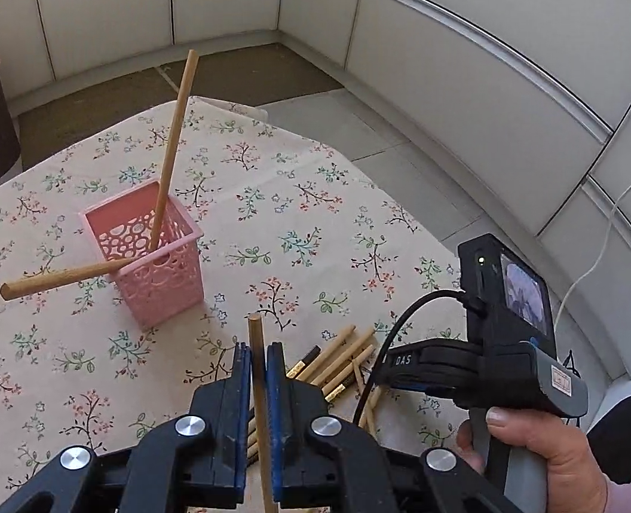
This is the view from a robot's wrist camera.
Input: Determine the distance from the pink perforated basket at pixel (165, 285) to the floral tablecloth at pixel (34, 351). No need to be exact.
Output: I'd say 16 centimeters.
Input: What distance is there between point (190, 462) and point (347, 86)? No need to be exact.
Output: About 123 centimeters apart.
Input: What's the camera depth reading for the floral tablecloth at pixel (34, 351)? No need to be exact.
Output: The depth is 26 centimeters.
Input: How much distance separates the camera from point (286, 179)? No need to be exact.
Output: Around 45 centimeters.
